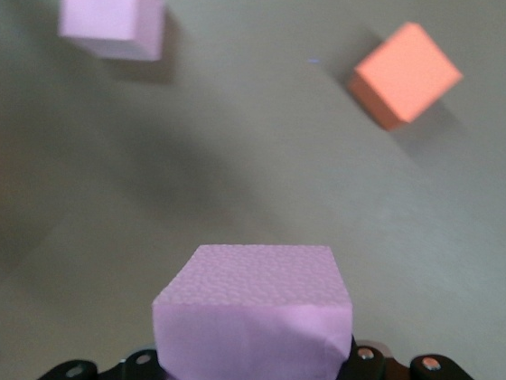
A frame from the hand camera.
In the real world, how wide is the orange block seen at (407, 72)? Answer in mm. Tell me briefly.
That'd be about 84 mm.
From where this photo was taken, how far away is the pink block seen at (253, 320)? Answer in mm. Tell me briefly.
I'd say 101 mm.
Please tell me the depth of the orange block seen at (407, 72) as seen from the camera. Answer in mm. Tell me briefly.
It's about 289 mm away.
